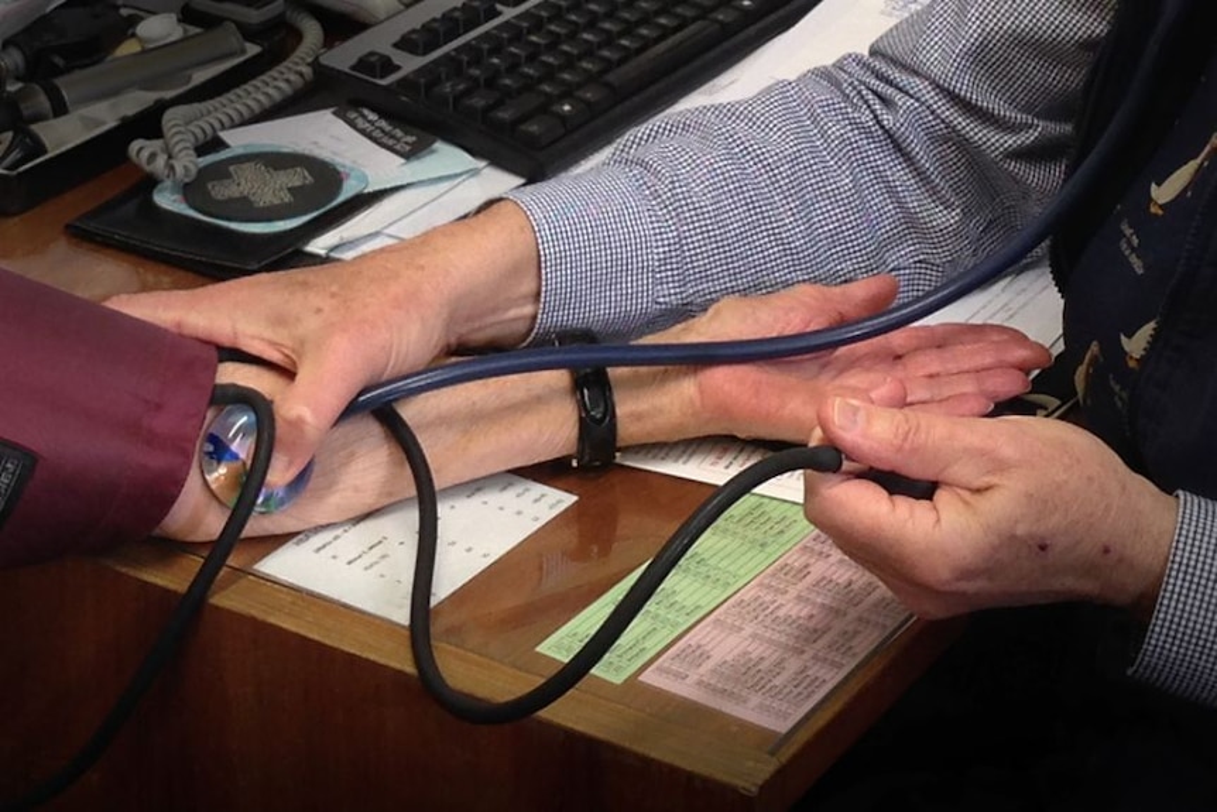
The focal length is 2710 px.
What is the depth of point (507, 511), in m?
1.267
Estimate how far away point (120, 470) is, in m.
1.186
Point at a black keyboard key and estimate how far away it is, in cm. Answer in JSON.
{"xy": [664, 58], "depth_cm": 157.7}
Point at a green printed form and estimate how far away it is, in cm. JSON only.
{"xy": [689, 585], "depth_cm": 120.7}
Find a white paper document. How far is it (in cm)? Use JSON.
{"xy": [393, 544], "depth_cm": 124.2}
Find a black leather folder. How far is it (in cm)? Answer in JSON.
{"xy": [202, 236], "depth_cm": 143.5}
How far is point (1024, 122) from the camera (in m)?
1.455
